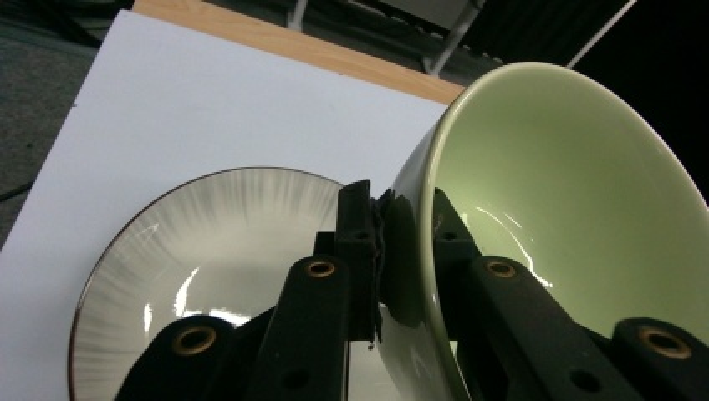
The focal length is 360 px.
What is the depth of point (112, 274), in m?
0.155
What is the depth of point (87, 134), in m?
0.220
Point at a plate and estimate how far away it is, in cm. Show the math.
Pixel: (198, 259)
Edge pixels: (71, 334), (337, 183)
Size in the image = √((337 - 71)² + (334 - 183)²) = 306 px
Real size ≈ 15.2 cm
Depth = focal length · real size / size in the image = 360 · 15.2 / 306 = 17.9 cm
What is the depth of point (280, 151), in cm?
27.7
